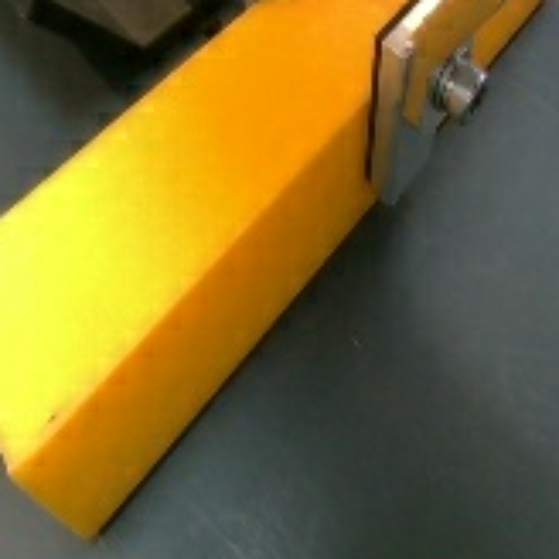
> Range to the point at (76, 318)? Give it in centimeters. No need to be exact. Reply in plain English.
The point at (76, 318) appears at a camera distance of 10 cm.
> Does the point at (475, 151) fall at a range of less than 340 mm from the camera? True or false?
True
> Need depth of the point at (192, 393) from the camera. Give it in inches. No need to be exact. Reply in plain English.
Looking through the camera, the point at (192, 393) is about 5 in away.
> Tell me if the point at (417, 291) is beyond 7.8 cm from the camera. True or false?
True
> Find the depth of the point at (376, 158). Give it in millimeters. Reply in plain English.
The depth of the point at (376, 158) is 123 mm.
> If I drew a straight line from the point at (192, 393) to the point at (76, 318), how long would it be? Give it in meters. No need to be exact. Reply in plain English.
The distance of the point at (192, 393) from the point at (76, 318) is about 0.03 m.
